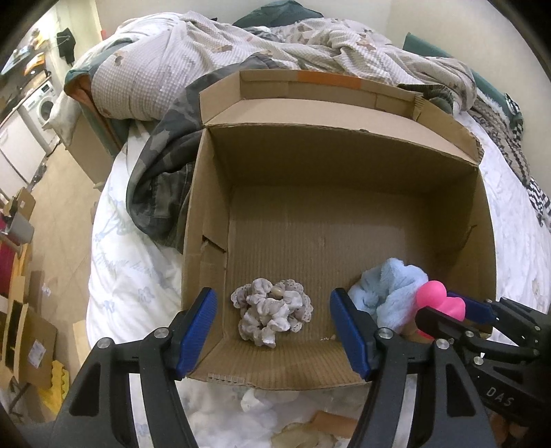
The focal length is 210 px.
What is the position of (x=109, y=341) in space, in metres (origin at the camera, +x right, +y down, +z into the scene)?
(-0.069, 0.045, 0.060)

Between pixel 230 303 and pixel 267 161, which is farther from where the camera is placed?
pixel 230 303

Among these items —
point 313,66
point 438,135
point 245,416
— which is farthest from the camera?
point 313,66

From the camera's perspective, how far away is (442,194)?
20.8 centimetres

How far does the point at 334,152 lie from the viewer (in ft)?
0.554

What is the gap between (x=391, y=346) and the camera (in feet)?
0.208

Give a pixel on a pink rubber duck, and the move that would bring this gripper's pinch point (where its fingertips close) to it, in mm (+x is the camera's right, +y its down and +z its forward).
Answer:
(437, 296), offset (127, 13, -8)

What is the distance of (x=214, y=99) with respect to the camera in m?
0.162

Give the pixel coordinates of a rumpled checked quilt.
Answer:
[275, 48]

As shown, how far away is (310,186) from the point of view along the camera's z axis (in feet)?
0.784

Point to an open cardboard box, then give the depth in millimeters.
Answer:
[320, 220], 231 millimeters

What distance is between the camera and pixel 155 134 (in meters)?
0.218

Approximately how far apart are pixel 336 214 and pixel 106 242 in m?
0.317

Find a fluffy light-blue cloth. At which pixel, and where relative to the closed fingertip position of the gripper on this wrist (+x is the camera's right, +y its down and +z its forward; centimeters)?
[388,289], offset (10.5, 1.5, 3.7)

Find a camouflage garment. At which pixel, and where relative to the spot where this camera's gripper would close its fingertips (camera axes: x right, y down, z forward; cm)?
(154, 193), offset (-14.5, -8.5, 9.8)

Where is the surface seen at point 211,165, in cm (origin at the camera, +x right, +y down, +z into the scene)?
(-4.9, -5.5, 15.9)

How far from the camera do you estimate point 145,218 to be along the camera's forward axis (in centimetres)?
21.6

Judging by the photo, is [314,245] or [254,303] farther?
[314,245]

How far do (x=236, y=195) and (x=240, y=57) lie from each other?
0.319m

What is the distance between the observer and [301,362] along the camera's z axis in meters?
0.143

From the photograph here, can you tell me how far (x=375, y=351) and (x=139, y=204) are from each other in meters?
0.261

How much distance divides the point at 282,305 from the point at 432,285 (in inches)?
5.13
